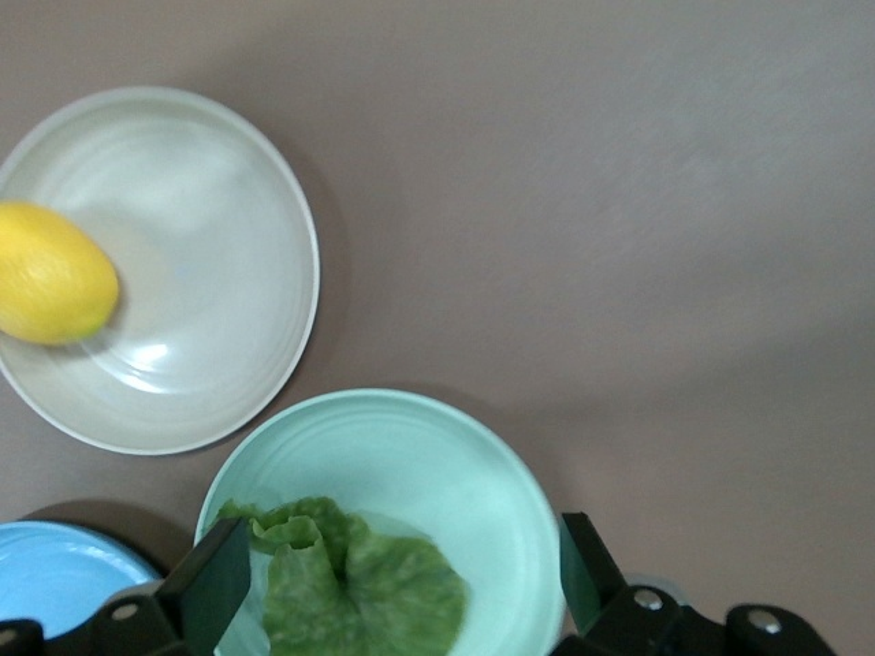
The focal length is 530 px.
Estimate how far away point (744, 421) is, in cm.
28.2
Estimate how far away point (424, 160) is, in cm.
29.5
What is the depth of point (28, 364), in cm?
29.2
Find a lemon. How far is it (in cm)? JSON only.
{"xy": [59, 280], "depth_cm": 27.0}
